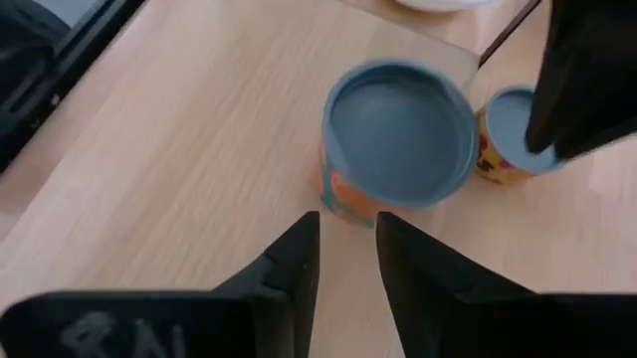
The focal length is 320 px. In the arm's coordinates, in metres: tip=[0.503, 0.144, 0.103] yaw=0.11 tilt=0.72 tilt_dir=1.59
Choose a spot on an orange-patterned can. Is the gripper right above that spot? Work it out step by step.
Orange-patterned can: pixel (399, 144)
Going straight down, the gripper lands at: (328, 256)
Error right in the image: about 0.023 m
Error up in the image: about 0.039 m
Image right, in the arm's axes = (cos(yaw), sin(yaw)) = (cos(0.11), sin(0.11)) = (0.994, 0.110)
Image up, in the arm's axes = (-sin(yaw), cos(yaw)) = (-0.110, 0.994)
Move = error right * image right + error up * image up = 0.023 * (0.994, 0.110) + 0.039 * (-0.110, 0.994) = (0.019, 0.041) m
Target = tip + move = (0.503, 0.144) + (0.019, 0.041) = (0.522, 0.185) m
Distance to move = sqrt(0.019^2 + 0.041^2) = 0.045 m
Lined up (within 0.02 m)? 0.045 >= 0.02, so no
